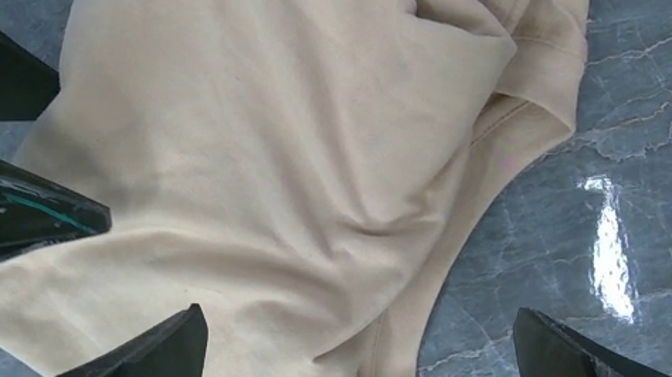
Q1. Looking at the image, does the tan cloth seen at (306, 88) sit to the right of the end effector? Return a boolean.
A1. false

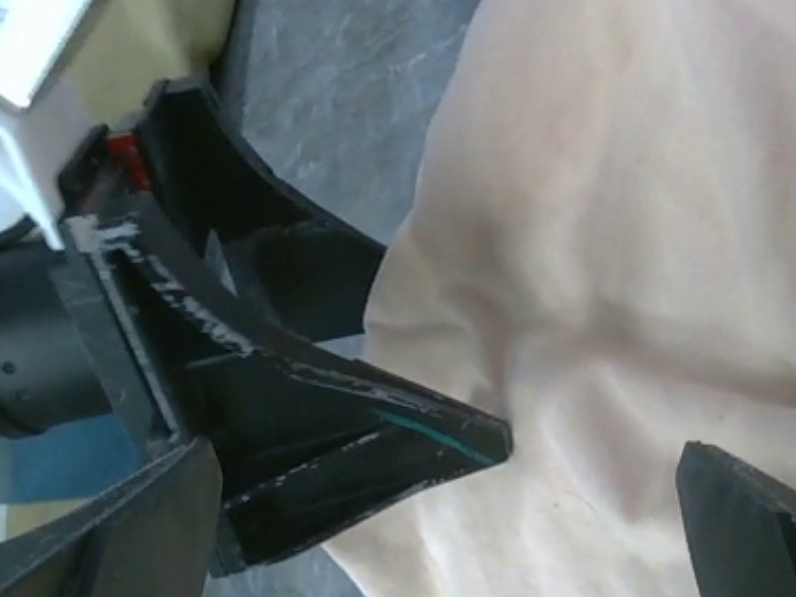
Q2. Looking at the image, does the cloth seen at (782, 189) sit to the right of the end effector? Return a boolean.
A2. true

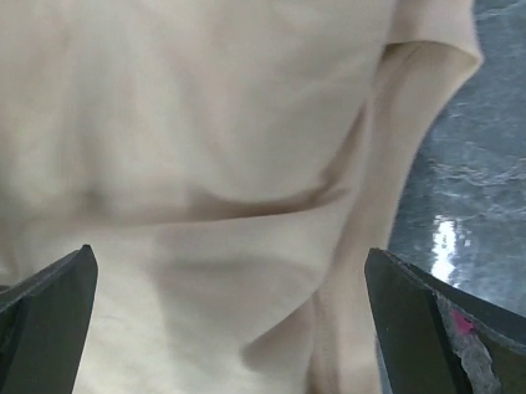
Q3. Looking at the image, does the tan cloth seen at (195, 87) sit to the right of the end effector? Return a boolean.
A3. false

